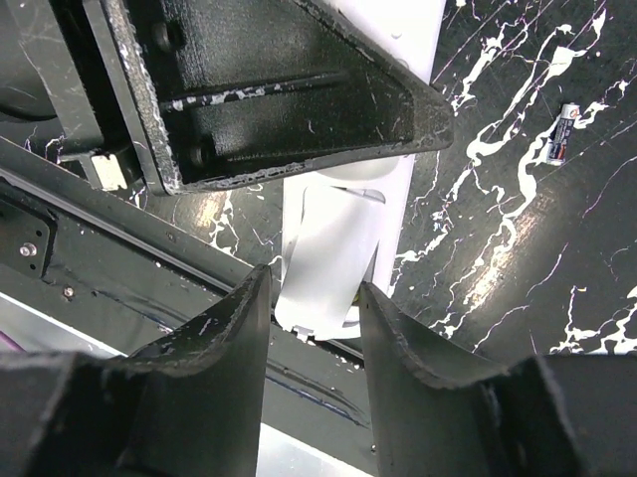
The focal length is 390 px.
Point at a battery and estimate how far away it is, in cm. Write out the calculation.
Pixel: (569, 114)
Edge pixels: (553, 164), (571, 104)
Span in pixels = sqrt((571 - 553)^2 + (164 - 104)^2) = 63 px
True span ≈ 4.1 cm
Distance from the camera = focal length * true span / span in pixels = 390 * 4.1 / 63 = 25.4 cm
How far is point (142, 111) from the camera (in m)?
0.095
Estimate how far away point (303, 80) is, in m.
0.104
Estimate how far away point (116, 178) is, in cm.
9.8
